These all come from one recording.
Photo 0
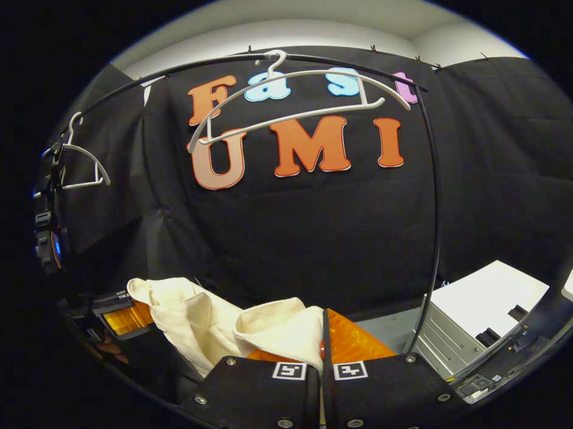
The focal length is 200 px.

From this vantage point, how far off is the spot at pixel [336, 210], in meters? Estimated at 0.91 m.
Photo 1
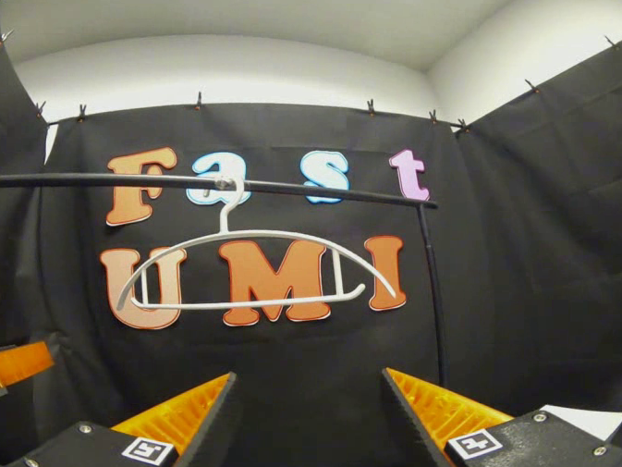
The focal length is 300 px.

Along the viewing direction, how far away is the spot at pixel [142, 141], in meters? That's 1.03 m.
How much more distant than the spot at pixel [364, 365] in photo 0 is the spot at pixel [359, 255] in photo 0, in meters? The spot at pixel [359, 255] in photo 0 sits 0.87 m further back.
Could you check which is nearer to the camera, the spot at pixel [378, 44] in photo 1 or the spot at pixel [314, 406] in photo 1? The spot at pixel [314, 406] in photo 1 is closest.
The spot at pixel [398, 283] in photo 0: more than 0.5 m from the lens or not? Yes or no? yes
